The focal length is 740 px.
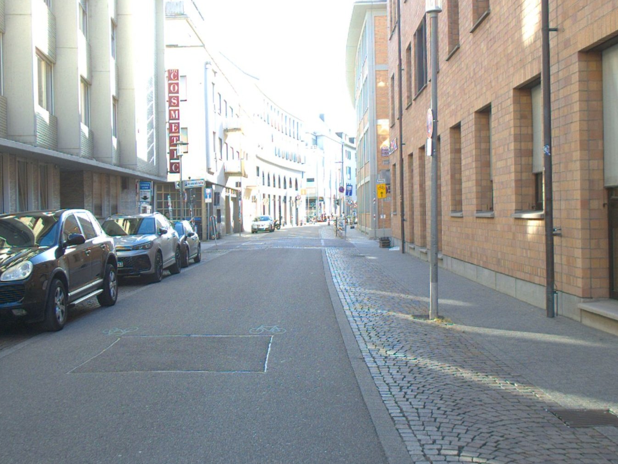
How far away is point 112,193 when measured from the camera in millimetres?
27179

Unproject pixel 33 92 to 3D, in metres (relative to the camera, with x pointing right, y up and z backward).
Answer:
(-6.65, 3.21, -17.55)

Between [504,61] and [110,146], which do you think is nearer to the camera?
[504,61]

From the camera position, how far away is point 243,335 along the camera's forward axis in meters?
9.50

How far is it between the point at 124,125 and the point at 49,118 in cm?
860

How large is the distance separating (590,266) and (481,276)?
591 cm

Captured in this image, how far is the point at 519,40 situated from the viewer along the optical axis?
12.6m

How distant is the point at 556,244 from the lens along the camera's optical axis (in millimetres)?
10772

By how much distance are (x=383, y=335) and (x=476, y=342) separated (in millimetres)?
1181

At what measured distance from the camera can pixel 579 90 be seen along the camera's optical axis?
33.1ft

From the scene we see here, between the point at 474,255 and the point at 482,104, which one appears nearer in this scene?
the point at 482,104

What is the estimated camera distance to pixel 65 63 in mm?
21026

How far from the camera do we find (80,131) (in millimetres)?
21169

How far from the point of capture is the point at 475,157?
53.2 feet

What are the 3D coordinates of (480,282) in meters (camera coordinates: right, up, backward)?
(3.62, -1.01, -15.79)

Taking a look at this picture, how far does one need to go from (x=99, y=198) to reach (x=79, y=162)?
16.3 ft

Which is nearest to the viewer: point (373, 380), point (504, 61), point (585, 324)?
point (373, 380)

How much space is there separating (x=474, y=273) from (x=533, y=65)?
5.83 m

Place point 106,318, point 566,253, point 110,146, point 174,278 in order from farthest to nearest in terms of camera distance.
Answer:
1. point 110,146
2. point 174,278
3. point 106,318
4. point 566,253

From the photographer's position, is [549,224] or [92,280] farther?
[92,280]

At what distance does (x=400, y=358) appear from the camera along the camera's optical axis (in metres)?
8.14

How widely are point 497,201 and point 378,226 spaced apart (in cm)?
3179

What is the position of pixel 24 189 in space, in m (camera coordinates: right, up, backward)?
(-7.48, 1.07, -19.16)
